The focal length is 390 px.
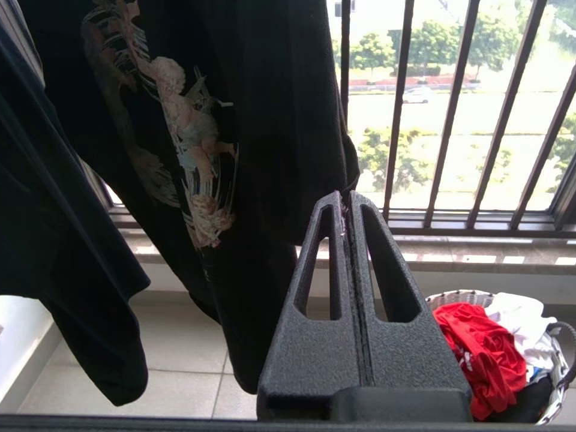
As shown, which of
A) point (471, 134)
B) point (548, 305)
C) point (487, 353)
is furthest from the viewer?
point (548, 305)

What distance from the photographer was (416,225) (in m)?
1.13

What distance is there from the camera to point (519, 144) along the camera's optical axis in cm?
96.5

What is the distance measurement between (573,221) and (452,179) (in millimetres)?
391

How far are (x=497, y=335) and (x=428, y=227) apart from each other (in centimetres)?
38.2

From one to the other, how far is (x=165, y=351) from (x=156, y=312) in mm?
158

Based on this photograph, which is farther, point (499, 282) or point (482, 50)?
point (499, 282)

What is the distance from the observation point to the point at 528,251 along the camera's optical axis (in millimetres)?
1097

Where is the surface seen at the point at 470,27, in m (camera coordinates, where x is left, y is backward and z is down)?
(-0.372, -0.777, -0.385)

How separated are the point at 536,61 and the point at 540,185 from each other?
1.290 ft

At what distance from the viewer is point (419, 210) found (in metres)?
1.16

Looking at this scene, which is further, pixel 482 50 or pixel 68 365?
pixel 68 365

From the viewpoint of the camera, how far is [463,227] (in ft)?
3.64

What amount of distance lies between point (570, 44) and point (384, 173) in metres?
0.49

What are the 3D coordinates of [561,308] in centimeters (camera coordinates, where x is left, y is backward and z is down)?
(-87.0, -119.3, 29.6)

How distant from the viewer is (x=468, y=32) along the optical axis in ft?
2.58

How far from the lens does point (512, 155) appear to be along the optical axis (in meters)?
0.99

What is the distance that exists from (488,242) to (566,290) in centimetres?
28.2

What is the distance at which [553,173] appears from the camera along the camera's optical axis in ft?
3.40

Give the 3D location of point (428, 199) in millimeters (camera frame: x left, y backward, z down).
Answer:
(-408, -1123, -50)

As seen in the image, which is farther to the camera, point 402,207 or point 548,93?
point 402,207

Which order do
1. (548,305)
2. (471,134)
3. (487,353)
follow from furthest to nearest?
(548,305) → (471,134) → (487,353)

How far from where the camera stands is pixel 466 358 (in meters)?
0.73
